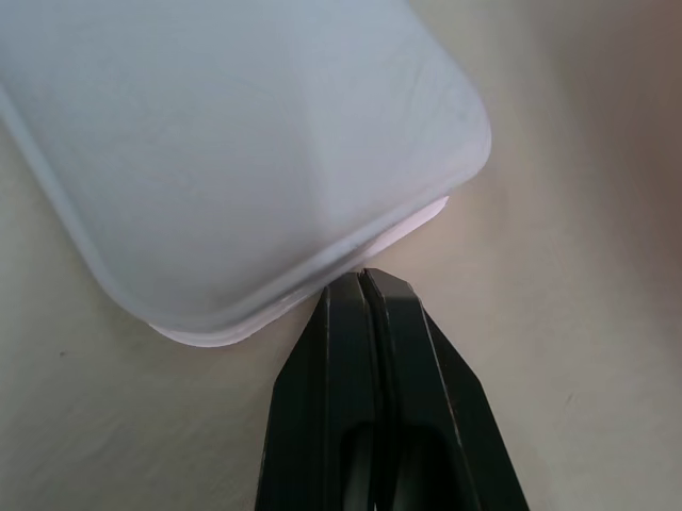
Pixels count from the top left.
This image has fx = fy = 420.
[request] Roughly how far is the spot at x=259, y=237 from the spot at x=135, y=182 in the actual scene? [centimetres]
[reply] About 2.6 centimetres, straight-line.
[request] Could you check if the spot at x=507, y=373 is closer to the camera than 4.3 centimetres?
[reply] No
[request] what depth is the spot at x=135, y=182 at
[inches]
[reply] Around 3.1 inches.
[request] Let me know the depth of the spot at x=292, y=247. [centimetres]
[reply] 7.8 centimetres.
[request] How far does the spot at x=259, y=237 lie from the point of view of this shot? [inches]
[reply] Around 3.1 inches.
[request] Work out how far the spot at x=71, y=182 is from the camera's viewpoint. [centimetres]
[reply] Estimated at 7.8 centimetres.
